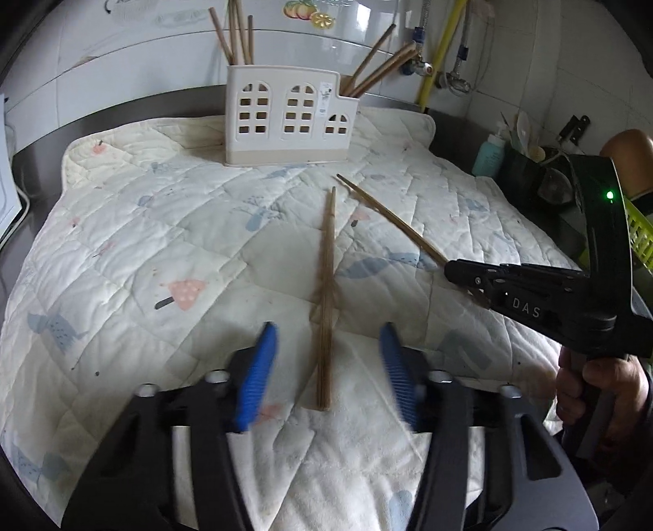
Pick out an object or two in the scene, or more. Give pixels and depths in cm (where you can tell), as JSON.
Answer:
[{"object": "white house-shaped utensil holder", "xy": [286, 119], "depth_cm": 29.1}, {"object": "teal bottle", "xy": [490, 155], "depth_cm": 46.5}, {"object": "yellow-green basket", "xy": [639, 233]}]

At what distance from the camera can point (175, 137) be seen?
31.3 cm

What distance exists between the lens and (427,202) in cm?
30.8

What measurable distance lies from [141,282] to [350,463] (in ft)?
0.57

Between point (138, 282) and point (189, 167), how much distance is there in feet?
0.72

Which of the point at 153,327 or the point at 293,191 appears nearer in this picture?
the point at 153,327

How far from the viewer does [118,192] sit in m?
0.23

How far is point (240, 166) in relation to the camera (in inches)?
12.22

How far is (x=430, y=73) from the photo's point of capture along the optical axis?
372mm

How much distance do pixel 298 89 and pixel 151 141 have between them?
0.25m

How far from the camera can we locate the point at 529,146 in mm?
422

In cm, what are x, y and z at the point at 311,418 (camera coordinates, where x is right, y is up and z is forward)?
(-0.9, -7.5, 10.6)

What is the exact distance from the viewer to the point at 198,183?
26.1 centimetres

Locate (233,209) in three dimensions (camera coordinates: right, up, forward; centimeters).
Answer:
(-9.2, 5.3, 22.6)

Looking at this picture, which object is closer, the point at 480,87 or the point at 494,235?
the point at 494,235

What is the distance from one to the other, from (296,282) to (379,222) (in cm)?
11.7

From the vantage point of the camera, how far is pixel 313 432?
10.1cm

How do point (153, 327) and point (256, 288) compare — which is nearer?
point (153, 327)
